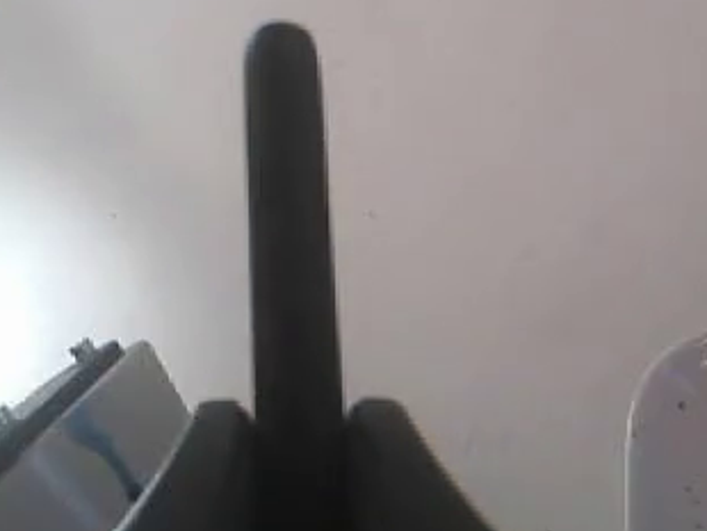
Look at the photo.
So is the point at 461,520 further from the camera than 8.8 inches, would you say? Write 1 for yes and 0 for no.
0

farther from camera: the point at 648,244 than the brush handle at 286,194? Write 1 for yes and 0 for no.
1

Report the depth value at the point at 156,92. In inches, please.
Roughly 27 inches from the viewpoint.

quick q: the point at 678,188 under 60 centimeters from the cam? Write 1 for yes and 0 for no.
1

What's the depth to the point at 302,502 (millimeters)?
It's roughly 106 millimeters from the lens.

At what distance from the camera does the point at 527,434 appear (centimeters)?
Estimated at 35 centimeters.

